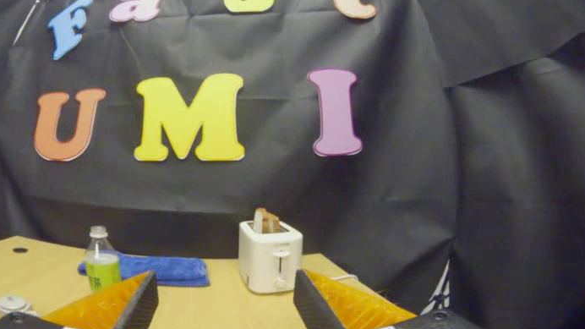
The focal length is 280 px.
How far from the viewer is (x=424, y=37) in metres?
0.870

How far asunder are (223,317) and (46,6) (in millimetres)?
1933

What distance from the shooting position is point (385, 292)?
2.519ft

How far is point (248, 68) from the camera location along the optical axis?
847 millimetres

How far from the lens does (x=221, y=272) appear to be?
68.2 centimetres

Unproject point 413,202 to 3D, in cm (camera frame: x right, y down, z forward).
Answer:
(39.3, 13.6, 79.8)

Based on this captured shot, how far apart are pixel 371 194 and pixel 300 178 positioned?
0.233 metres

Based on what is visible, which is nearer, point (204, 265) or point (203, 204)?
point (204, 265)

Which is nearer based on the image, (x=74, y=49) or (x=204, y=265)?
(x=204, y=265)

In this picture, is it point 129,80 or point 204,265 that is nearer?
point 204,265

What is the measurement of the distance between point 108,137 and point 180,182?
332 millimetres

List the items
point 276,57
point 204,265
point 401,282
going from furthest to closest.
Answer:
1. point 276,57
2. point 401,282
3. point 204,265

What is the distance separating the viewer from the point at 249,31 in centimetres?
87.7

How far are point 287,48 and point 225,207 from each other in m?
0.640

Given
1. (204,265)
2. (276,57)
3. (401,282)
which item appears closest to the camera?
(204,265)

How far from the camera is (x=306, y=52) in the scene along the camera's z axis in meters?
0.872

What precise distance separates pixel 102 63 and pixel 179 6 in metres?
0.426

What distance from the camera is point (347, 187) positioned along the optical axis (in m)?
0.827

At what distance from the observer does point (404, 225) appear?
31.27 inches

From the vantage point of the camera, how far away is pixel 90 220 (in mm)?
726

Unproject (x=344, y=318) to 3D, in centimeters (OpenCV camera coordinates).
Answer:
(2.6, 7.3, 9.7)

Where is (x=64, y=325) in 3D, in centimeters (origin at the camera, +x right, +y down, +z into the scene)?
(-8.0, 7.3, 5.7)

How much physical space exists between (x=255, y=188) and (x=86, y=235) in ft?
2.098
